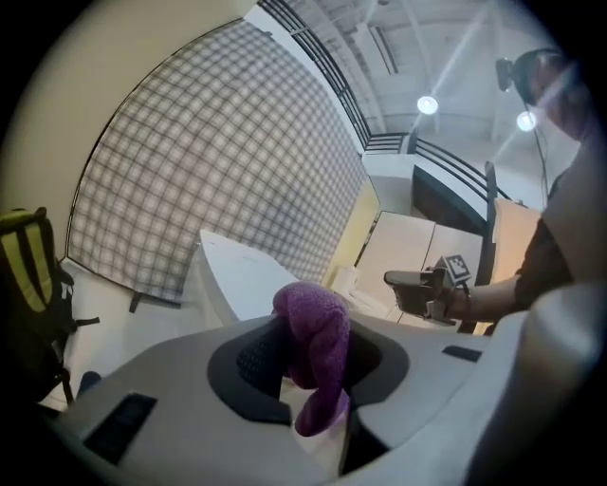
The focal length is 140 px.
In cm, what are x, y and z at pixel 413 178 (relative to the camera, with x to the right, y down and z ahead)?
(203.6, -121.7, 217.8)

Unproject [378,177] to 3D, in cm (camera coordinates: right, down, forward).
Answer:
(140.4, -126.0, 243.1)

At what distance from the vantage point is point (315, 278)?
1.403m

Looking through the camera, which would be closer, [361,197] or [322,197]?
[322,197]

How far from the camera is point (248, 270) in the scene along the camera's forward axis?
0.443 meters

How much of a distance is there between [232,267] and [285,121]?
86.4 cm

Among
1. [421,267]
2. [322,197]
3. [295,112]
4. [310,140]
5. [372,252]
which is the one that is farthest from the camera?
[372,252]

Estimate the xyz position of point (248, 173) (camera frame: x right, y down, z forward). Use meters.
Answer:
(-0.297, -0.367, 0.672)

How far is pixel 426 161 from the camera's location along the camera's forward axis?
6.417ft

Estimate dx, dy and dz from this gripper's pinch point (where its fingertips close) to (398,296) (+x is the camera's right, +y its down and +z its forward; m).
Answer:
(0.182, 0.056, 0.142)

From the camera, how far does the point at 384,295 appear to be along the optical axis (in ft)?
5.834

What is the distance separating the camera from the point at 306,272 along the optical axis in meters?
1.273

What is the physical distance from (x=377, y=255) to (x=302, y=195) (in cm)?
162.0

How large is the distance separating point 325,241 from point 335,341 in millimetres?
1289

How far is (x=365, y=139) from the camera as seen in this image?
9.123ft

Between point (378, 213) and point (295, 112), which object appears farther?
point (378, 213)

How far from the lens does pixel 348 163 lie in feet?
4.130

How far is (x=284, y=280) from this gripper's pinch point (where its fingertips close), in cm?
44.7

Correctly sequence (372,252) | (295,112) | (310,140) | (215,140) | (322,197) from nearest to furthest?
1. (215,140)
2. (295,112)
3. (310,140)
4. (322,197)
5. (372,252)

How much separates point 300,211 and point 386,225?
173.6cm

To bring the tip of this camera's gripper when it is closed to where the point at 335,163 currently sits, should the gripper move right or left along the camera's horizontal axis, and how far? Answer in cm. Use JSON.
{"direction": "right", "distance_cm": 24.4}

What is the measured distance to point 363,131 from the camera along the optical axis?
8.744ft

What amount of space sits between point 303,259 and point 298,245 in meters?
0.155

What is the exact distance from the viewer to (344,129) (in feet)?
3.511

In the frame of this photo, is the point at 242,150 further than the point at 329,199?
No

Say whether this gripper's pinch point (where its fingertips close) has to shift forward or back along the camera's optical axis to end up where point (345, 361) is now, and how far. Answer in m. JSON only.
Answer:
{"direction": "back", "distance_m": 0.034}

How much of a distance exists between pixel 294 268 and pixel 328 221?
52.4cm
